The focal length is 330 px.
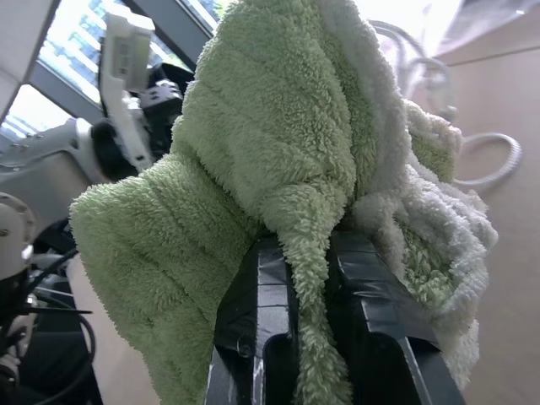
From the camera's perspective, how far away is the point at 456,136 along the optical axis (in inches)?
4.80

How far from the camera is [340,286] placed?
63 millimetres

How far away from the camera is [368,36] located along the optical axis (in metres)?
0.080

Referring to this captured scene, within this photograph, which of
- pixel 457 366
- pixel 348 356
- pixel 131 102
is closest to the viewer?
pixel 348 356

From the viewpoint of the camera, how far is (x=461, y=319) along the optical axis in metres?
0.075

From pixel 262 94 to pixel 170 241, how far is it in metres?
0.044

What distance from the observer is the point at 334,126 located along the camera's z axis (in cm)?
7.9

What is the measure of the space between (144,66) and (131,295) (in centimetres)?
17.8

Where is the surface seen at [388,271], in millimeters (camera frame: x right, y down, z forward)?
(25, 14, 67)

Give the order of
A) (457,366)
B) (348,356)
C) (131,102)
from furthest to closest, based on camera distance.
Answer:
(131,102)
(457,366)
(348,356)

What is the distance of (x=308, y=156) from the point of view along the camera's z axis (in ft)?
0.253

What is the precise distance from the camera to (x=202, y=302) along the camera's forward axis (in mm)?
88

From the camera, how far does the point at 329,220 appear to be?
75 millimetres

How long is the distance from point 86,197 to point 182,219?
2.6 cm

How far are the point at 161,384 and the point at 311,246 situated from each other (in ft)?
0.185

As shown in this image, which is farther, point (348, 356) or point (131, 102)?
point (131, 102)

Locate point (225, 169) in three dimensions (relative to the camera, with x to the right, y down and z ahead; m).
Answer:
(-0.011, -0.009, 0.089)

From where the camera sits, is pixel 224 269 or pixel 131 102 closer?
pixel 224 269

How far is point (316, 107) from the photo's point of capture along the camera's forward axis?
78 mm

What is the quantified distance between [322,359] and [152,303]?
0.157 ft

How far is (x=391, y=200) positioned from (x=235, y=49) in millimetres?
55

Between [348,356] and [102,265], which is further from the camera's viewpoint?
[102,265]

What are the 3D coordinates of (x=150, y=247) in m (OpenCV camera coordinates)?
(-0.030, 0.012, 0.087)
